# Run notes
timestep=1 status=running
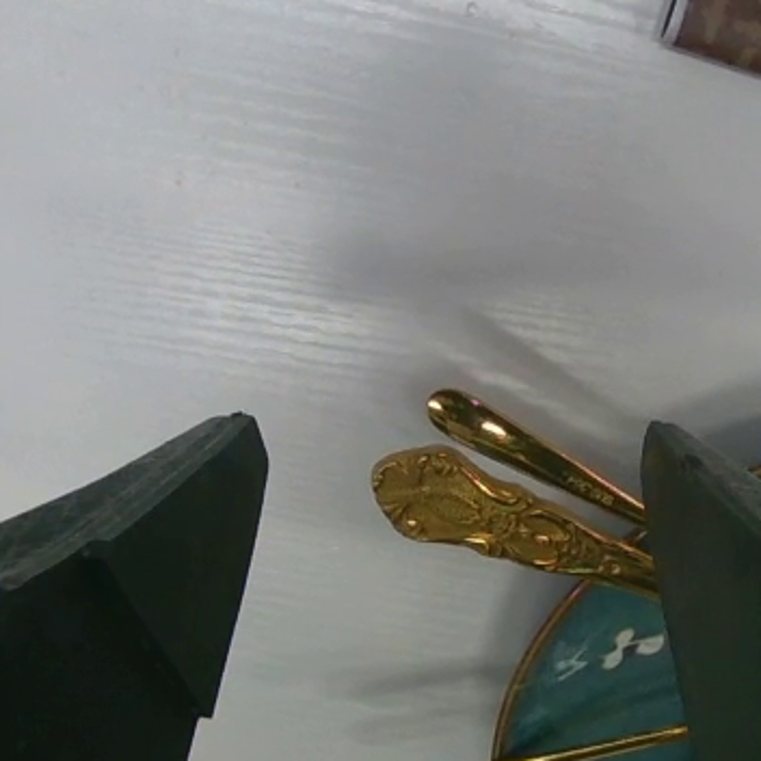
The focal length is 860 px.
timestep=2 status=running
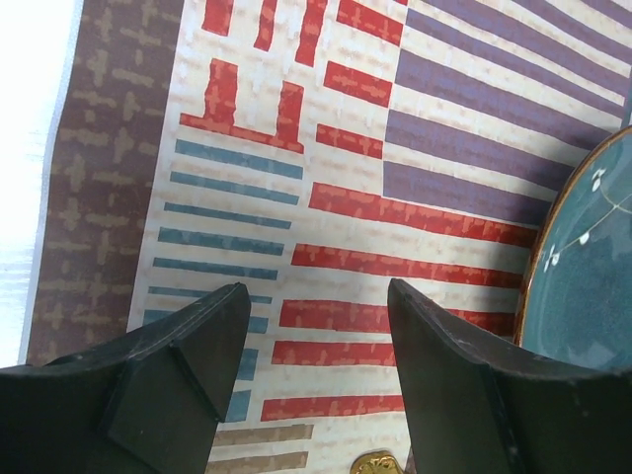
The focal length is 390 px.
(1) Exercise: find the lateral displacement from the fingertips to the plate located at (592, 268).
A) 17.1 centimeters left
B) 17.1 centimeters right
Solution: B) 17.1 centimeters right
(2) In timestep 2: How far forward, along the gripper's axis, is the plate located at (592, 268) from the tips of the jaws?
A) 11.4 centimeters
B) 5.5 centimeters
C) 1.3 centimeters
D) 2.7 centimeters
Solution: B) 5.5 centimeters
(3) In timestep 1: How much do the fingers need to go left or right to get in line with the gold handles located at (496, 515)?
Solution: 1.2 centimeters right
